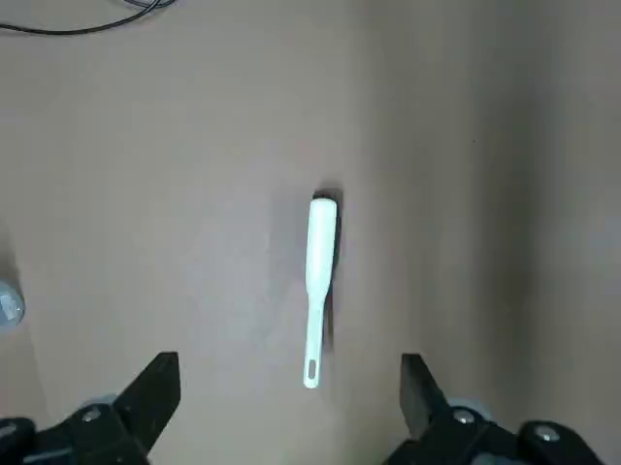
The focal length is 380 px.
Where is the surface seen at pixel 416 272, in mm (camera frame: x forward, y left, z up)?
(600, -167, -56)

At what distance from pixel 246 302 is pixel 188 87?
13.64 inches

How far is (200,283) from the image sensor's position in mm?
615

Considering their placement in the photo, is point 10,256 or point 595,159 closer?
point 595,159

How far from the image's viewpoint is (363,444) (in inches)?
25.85

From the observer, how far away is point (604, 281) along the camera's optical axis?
1.945 ft

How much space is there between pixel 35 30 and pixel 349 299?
2.058ft

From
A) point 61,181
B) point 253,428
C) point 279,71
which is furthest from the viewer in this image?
point 253,428

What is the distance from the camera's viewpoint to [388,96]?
556 mm

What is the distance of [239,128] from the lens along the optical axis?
0.57 meters

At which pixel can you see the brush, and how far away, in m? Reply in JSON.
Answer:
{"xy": [317, 291], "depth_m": 0.560}

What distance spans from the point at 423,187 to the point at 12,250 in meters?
0.67

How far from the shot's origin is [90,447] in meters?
0.08

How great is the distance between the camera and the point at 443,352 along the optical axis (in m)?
0.62

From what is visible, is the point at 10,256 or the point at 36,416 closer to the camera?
the point at 10,256

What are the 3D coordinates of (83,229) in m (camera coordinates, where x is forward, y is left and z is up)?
(0.605, 0.370, 0.014)

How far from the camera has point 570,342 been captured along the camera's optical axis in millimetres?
612

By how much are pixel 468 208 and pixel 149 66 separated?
52.9 centimetres
